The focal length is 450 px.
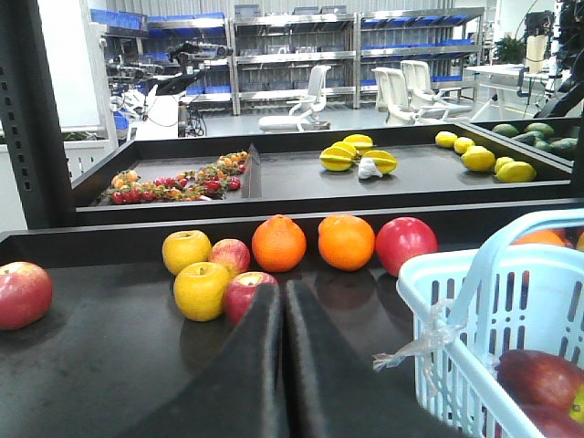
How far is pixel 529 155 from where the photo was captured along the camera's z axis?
1.15m

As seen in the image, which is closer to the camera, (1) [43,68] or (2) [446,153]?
(1) [43,68]

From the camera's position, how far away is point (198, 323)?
62.4cm

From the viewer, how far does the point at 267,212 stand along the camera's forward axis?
912 millimetres

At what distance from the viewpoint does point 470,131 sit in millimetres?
1454

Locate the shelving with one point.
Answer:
(359, 46)

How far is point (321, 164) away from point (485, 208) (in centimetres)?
65.1

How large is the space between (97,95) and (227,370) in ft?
4.78

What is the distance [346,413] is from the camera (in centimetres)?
6.3

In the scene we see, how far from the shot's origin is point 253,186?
3.643 ft

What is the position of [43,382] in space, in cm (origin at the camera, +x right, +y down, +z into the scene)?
(-27.2, 21.0, 51.9)

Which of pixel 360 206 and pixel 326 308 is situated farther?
pixel 360 206

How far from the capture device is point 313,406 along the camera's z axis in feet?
0.21

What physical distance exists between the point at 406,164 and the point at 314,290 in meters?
0.78

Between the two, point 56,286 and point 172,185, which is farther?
point 172,185

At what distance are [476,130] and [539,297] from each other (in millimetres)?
1079

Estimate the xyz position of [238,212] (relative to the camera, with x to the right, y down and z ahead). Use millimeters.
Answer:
(-87, 26, 908)

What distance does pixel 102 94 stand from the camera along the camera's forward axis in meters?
1.38
